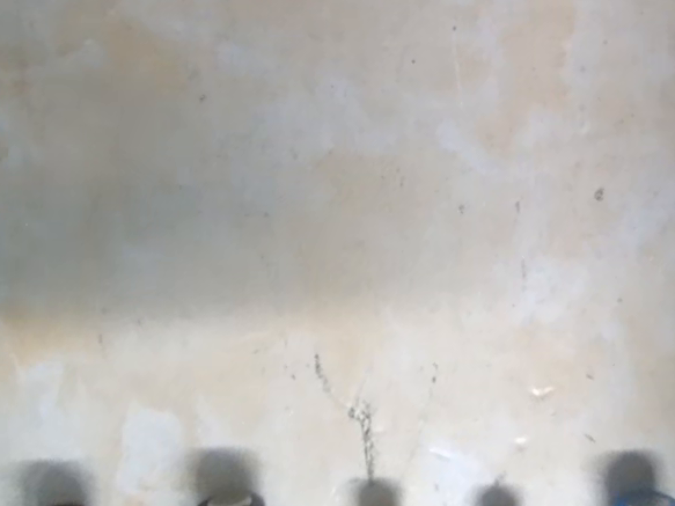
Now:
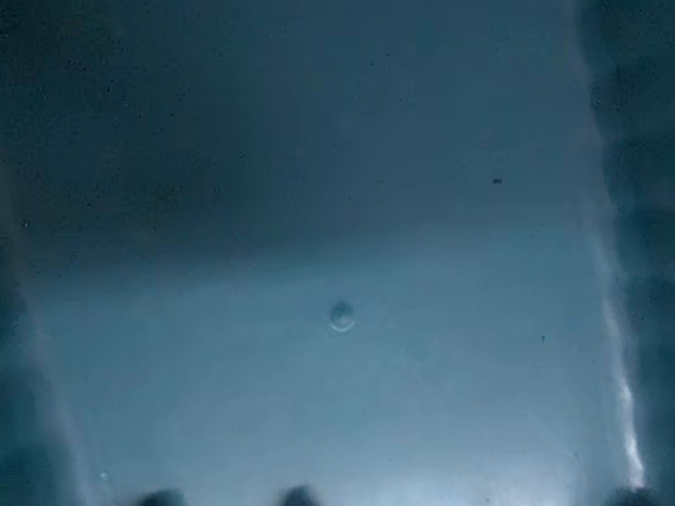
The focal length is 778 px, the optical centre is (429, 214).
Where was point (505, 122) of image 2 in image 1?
out of view
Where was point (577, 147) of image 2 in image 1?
out of view
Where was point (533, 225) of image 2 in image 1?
out of view
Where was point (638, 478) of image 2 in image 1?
out of view
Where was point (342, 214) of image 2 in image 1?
out of view
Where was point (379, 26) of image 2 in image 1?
out of view
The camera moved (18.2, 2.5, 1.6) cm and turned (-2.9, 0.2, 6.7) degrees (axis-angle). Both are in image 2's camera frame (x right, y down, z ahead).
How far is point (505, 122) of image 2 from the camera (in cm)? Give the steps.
Match in image 1: out of view, so can't triangulate
Depth by eye ≈ 18.2 cm
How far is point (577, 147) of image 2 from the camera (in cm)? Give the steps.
Match in image 1: out of view, so can't triangulate
Depth by eye ≈ 18.5 cm
